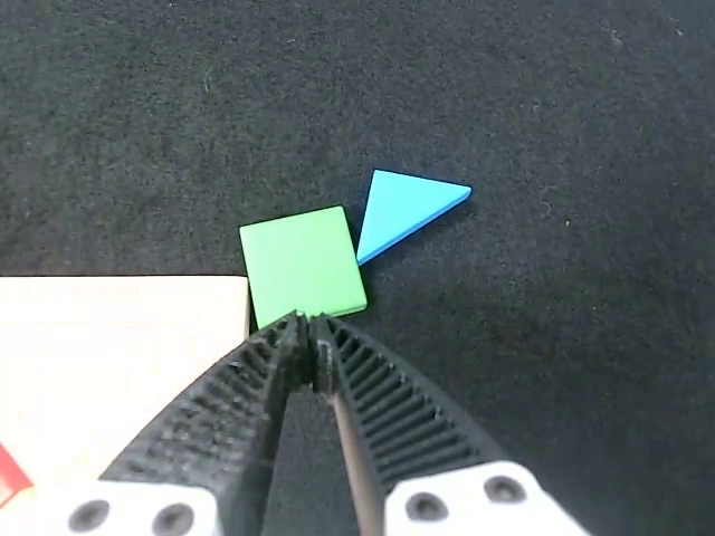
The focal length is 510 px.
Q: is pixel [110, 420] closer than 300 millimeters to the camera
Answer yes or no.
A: yes
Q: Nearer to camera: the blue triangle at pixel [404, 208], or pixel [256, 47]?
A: blue triangle at pixel [404, 208]
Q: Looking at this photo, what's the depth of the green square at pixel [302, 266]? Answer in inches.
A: 6.5
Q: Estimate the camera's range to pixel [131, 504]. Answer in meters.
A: 0.074
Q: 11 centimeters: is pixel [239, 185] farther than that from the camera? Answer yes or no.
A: yes
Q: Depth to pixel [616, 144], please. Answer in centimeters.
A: 19.2
